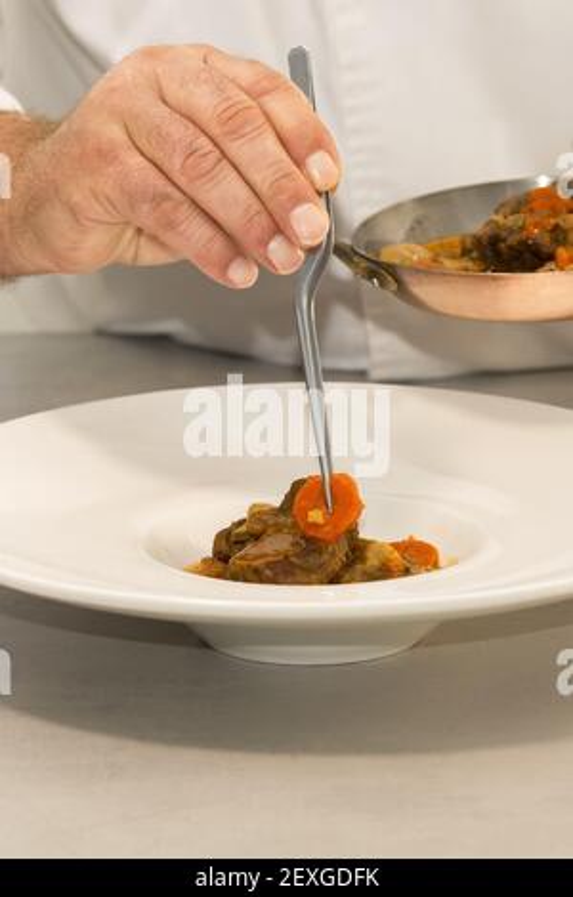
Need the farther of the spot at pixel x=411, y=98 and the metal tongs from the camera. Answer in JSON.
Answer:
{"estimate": "spot at pixel x=411, y=98"}
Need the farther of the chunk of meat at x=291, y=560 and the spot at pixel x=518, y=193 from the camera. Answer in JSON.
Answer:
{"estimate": "spot at pixel x=518, y=193"}
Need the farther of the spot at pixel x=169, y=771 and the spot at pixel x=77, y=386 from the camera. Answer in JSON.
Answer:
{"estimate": "spot at pixel x=77, y=386"}
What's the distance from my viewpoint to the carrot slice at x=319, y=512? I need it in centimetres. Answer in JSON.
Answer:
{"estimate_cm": 116.0}
